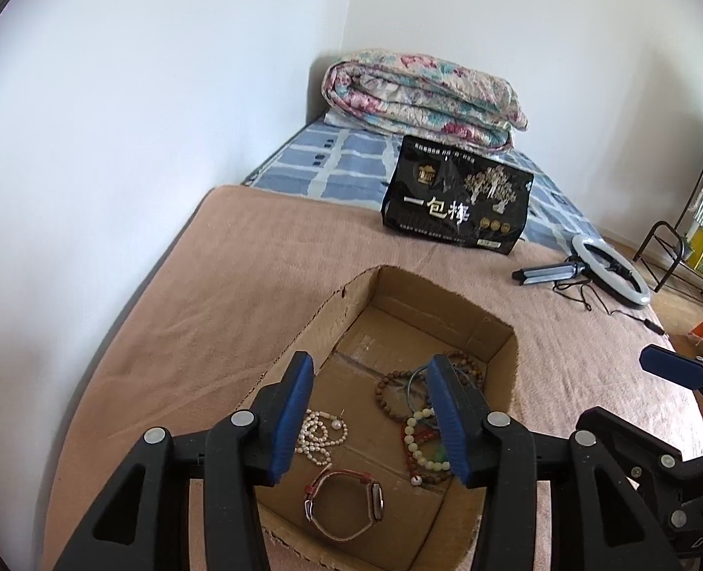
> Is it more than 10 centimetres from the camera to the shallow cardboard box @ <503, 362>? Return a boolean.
True
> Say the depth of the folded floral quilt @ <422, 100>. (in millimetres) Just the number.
882
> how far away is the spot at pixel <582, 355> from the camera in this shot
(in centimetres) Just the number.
33.6
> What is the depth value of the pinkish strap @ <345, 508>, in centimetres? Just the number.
18.5
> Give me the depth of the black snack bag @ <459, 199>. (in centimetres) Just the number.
44.0
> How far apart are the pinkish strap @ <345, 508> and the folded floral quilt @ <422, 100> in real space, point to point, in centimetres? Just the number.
108.8
